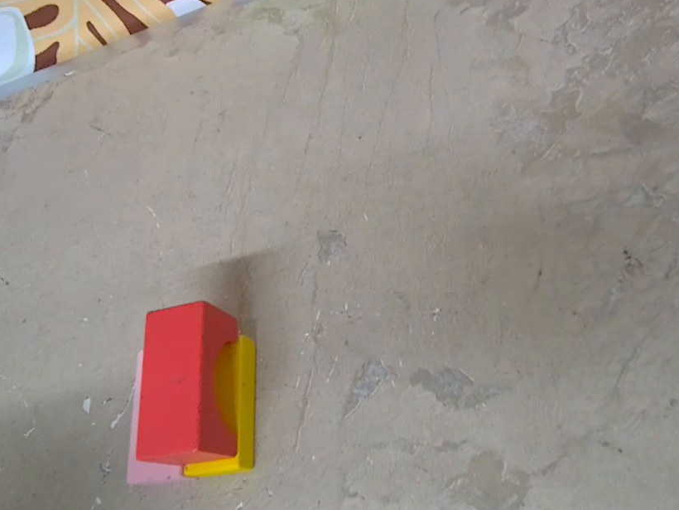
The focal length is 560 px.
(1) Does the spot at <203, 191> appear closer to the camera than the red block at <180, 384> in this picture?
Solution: nope
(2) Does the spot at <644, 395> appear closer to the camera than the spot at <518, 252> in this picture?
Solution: yep
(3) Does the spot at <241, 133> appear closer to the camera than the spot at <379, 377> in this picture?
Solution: nope
